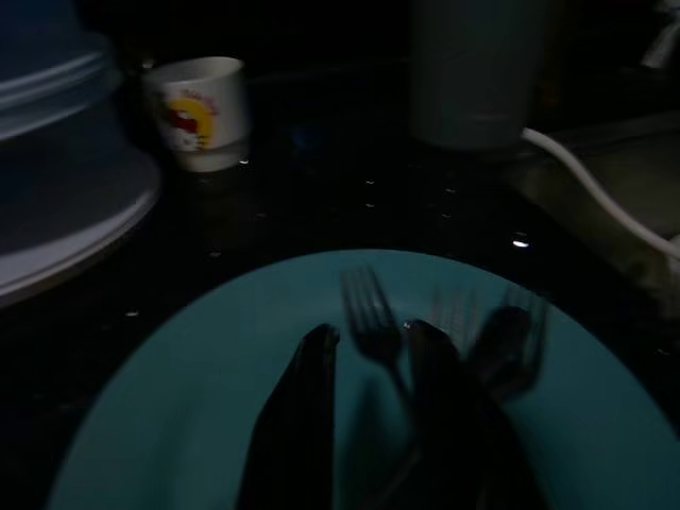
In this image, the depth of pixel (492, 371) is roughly 0.177 meters.
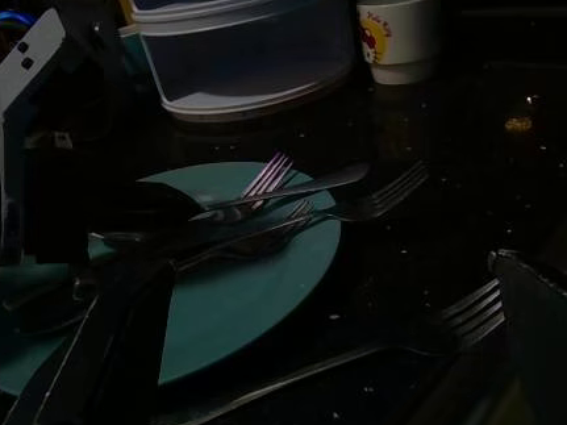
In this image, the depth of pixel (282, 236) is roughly 0.315 meters.
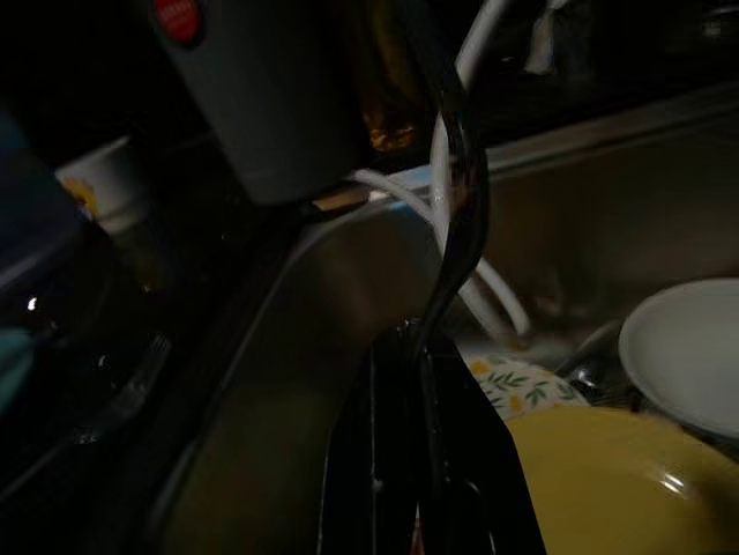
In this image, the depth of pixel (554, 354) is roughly 0.416 meters.
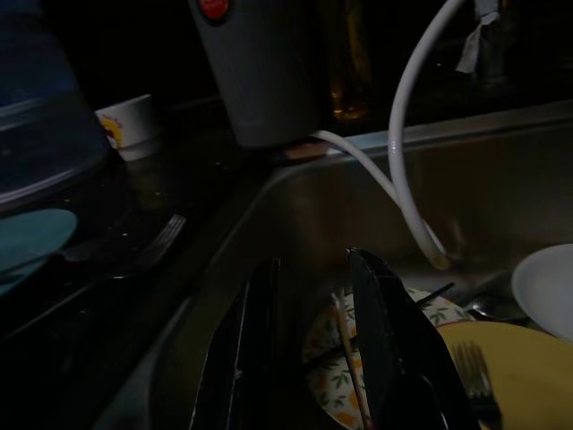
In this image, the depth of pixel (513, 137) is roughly 0.342 meters.
